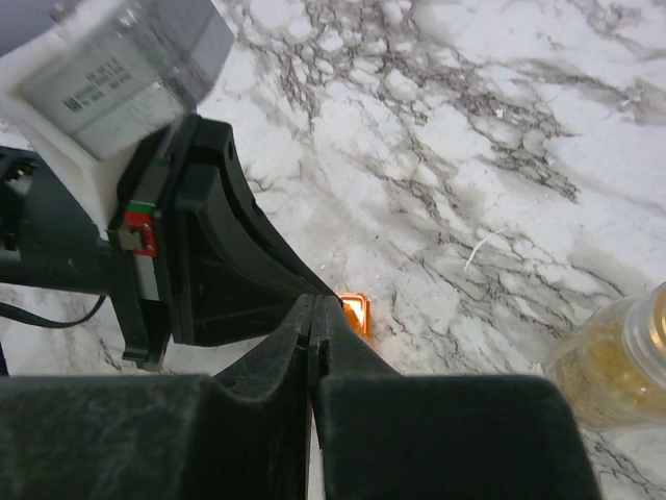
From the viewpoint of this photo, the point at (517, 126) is 12 inches away.
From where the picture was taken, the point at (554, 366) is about 8 inches away.
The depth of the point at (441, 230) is 11 inches.
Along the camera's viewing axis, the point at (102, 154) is 4 inches out.
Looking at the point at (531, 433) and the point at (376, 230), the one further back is the point at (376, 230).
